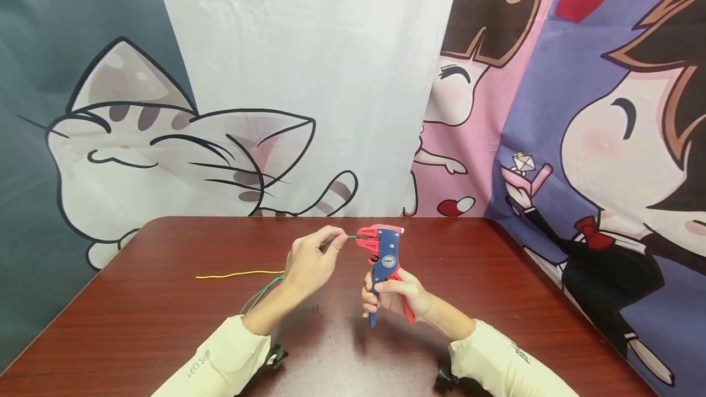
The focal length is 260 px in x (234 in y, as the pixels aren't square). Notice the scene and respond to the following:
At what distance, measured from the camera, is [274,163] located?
2.088 ft

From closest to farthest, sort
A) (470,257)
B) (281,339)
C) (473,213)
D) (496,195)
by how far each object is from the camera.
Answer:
(281,339) → (470,257) → (496,195) → (473,213)

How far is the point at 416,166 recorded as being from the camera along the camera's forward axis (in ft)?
2.25

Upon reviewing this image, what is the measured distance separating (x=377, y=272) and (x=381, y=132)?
370 millimetres

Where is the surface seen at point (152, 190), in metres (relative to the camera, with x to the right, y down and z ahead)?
(-0.497, -0.023, 0.632)

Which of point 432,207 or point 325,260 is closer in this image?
point 325,260

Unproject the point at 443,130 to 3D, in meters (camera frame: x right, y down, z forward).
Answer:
(0.219, -0.187, 0.630)

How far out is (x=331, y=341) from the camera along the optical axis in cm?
45.0

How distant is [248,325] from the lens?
1.086ft

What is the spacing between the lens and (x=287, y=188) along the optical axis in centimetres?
68.3

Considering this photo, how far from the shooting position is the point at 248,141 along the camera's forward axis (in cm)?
59.6

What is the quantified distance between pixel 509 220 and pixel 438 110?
42.0 centimetres

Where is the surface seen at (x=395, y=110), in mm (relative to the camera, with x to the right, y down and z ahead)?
(92, -221, 580)

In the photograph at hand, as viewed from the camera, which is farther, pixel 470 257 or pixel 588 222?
pixel 470 257

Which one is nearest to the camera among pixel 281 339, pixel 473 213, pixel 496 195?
pixel 281 339

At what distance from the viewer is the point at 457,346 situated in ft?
1.21

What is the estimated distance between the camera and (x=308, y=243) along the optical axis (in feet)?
1.23

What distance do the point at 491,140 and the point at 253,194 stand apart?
642 millimetres

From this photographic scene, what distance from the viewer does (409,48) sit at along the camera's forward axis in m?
0.51

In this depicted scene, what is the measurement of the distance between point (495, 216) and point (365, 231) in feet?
1.92

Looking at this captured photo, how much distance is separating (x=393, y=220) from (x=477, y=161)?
29.6 centimetres

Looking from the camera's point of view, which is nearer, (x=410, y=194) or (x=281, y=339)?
(x=281, y=339)

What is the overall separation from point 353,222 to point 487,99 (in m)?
0.48
